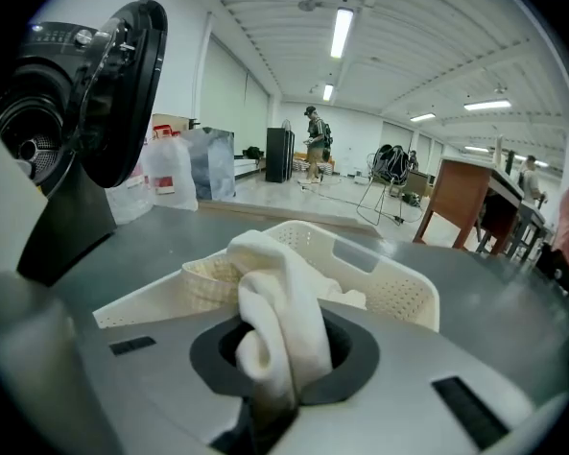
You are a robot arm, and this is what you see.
How far away does the spot at pixel (x=246, y=110) sit from the point where this was shot?
[A] 3.0 meters
[B] 1.6 meters
A
Compute the depth of the spot at pixel (x=257, y=209) in camera coordinates.
[A] 1.1 meters
[B] 2.2 meters
[C] 8.5 meters
[D] 4.3 meters
A
For the white perforated plastic basket @ (x=401, y=297) and the spot at pixel (x=285, y=104), whose distance to the camera is larger?
[A] the white perforated plastic basket @ (x=401, y=297)
[B] the spot at pixel (x=285, y=104)
B
In this picture, how far from the camera is the spot at pixel (x=399, y=130)?
[A] 4.2 meters
[B] 9.0 meters
A
When you look at this photo, can you tell me which of the two, the spot at pixel (x=364, y=156) or the spot at pixel (x=408, y=273), is positioned farther away from the camera that took it?
[A] the spot at pixel (x=408, y=273)
[B] the spot at pixel (x=364, y=156)
B
So how far away from us is the spot at pixel (x=378, y=106) in this picture?
[A] 3.8 meters
[B] 2.1 meters
[C] 6.6 meters
A
